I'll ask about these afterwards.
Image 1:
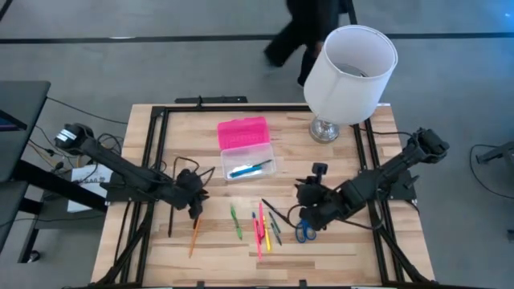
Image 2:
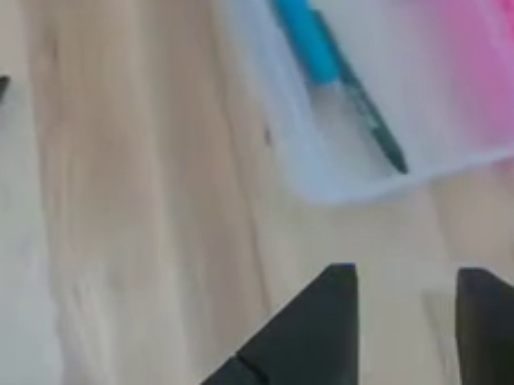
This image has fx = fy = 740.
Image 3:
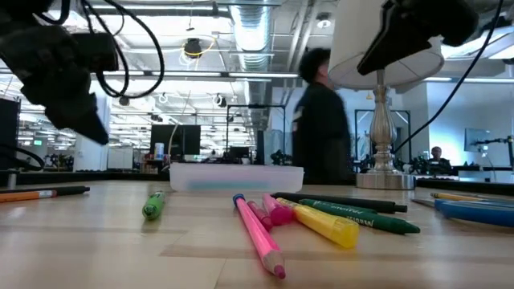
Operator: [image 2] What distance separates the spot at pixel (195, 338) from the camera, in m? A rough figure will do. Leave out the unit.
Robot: 0.27
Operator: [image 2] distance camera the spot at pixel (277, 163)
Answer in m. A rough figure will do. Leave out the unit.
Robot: 0.31
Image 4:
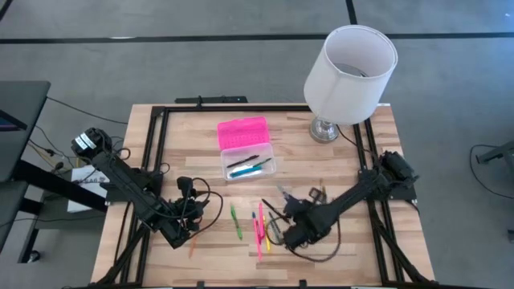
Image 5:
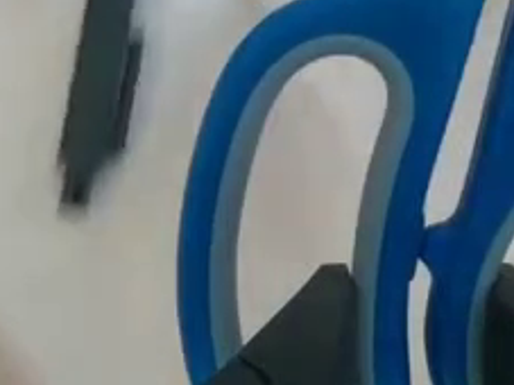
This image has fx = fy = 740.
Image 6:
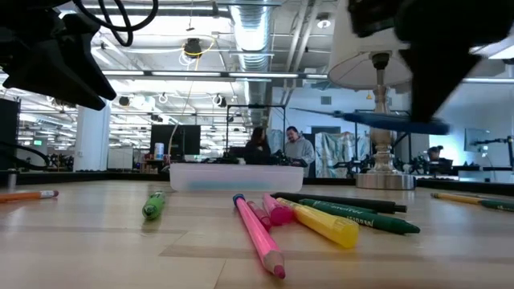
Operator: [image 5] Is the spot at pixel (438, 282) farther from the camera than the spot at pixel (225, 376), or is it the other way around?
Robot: spot at pixel (438, 282)
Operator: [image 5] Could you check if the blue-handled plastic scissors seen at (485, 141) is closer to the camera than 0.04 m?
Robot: no
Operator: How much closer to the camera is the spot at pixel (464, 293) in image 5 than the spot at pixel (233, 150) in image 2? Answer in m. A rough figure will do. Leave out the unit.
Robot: 0.21
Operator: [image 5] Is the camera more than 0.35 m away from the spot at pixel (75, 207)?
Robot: no
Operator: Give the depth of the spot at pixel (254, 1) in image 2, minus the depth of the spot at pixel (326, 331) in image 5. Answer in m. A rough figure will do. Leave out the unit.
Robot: 0.21
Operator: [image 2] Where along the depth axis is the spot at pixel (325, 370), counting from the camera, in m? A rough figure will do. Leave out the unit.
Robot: 0.07
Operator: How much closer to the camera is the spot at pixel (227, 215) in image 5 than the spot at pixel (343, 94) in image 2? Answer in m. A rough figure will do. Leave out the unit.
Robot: 0.23
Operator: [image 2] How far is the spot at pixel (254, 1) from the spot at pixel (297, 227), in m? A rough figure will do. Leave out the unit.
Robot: 0.09
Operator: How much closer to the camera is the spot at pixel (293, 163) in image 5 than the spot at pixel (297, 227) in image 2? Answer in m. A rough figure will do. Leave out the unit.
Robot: 0.12
